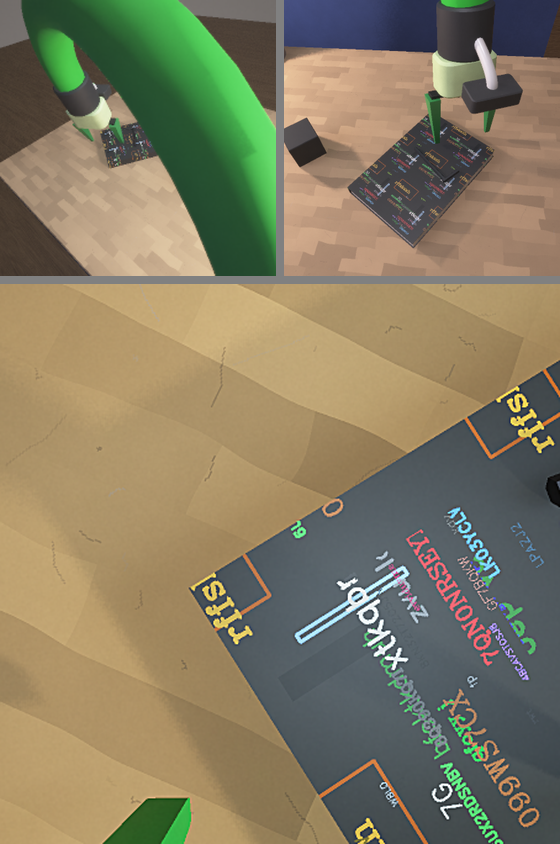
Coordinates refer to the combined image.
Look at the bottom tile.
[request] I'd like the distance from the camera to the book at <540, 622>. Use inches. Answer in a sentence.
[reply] Looking through the camera, the book at <540, 622> is about 4.5in away.
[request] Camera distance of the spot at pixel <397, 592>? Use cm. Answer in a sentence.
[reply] Along the camera's viewing axis, the spot at pixel <397, 592> is 11.6cm out.
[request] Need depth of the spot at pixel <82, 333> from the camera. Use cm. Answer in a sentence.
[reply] The spot at pixel <82, 333> is at a depth of 14.2cm.
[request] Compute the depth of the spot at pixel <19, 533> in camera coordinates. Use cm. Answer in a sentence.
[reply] Along the camera's viewing axis, the spot at pixel <19, 533> is 13.8cm out.
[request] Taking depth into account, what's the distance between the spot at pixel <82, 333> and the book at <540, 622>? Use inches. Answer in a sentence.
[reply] A string stretched from the spot at pixel <82, 333> to the book at <540, 622> would measure 4.6in.
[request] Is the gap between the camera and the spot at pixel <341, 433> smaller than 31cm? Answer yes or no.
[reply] yes
